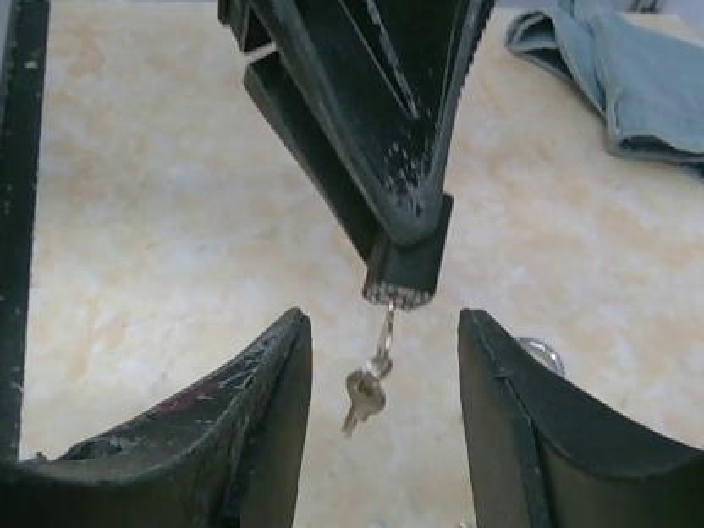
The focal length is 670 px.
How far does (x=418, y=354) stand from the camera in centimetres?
40.8

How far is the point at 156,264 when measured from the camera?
427 mm

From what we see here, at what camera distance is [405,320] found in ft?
1.388

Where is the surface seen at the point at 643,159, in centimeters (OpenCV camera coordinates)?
(26.1, -9.3, 57.0)

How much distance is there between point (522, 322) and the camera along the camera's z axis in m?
0.435

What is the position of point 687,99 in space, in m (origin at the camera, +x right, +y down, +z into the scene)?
(0.311, -0.153, 0.583)

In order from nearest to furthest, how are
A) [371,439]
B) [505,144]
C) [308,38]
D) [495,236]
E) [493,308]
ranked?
[308,38] < [371,439] < [493,308] < [495,236] < [505,144]

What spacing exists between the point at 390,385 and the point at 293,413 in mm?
279

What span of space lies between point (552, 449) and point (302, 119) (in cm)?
16.4

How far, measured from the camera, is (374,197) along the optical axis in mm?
178

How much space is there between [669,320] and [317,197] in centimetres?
26.6

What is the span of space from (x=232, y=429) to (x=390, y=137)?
0.111 m

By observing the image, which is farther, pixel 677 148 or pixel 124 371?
pixel 677 148

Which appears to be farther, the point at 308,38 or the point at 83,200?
the point at 83,200

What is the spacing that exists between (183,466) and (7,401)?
34.2 cm

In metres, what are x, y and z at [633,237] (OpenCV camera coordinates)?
(0.221, -0.020, 0.503)

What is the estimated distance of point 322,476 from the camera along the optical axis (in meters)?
0.352

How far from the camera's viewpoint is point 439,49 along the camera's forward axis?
7.18 inches

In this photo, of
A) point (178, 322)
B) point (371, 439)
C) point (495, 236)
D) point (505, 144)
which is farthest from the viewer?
point (505, 144)

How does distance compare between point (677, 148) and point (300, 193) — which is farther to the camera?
point (677, 148)

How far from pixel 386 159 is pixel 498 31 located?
1.868 ft

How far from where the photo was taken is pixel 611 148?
565 millimetres

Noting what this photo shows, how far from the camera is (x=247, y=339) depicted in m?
0.400
